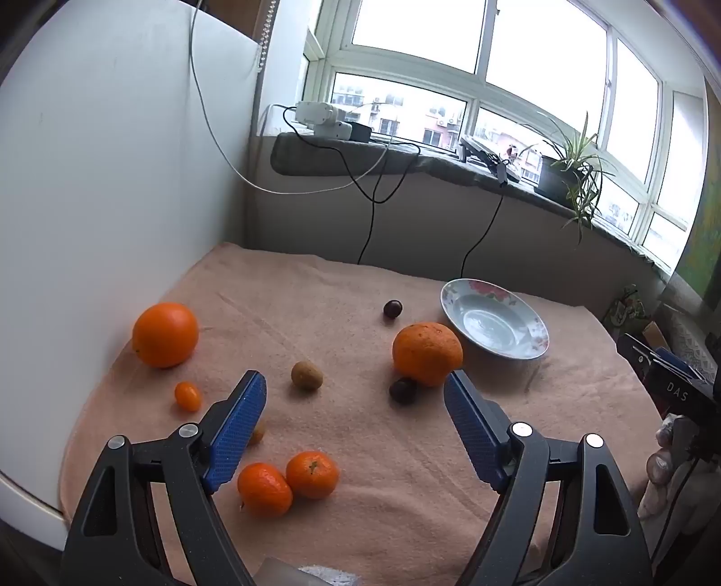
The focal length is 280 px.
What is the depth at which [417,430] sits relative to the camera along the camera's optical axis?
0.228 m

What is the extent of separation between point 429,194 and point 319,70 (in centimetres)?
91.5

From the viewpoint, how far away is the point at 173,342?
21.8cm

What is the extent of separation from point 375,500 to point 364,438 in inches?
2.28

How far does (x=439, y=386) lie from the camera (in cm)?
27.7

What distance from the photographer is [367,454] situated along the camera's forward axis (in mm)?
204

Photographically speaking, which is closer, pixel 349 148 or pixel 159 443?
pixel 159 443

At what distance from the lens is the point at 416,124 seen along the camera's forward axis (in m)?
1.120

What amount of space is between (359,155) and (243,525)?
0.569 m

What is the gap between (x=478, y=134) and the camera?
1.087m

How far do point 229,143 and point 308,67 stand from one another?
0.860 m

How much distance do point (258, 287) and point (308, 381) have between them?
18.0cm

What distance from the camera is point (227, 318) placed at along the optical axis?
307 mm

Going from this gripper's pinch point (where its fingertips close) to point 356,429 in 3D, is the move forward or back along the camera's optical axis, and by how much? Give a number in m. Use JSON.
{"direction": "forward", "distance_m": 0.092}

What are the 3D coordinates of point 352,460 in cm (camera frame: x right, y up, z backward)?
(-0.2, -12.9, -19.8)

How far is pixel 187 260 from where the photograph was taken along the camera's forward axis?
35.3 centimetres

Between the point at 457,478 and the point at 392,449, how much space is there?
0.210 ft

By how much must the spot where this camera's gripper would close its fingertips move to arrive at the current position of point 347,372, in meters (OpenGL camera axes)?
(-0.008, -0.040, -0.147)

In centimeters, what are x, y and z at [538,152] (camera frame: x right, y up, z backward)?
(98.4, 79.2, -108.7)

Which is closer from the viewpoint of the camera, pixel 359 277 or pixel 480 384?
pixel 480 384

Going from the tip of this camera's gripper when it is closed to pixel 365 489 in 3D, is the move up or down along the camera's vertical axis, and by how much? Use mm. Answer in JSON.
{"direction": "down", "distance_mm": 110}

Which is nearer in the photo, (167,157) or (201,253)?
(167,157)

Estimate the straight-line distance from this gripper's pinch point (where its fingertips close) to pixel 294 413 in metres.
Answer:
0.126

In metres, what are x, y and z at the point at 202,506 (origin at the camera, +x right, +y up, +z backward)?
(-0.036, -0.048, -0.043)

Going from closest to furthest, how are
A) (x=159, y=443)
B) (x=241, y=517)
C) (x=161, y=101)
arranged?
(x=159, y=443) → (x=241, y=517) → (x=161, y=101)

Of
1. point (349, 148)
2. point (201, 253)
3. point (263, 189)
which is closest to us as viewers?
point (201, 253)

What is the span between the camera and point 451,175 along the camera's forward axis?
1.639 ft
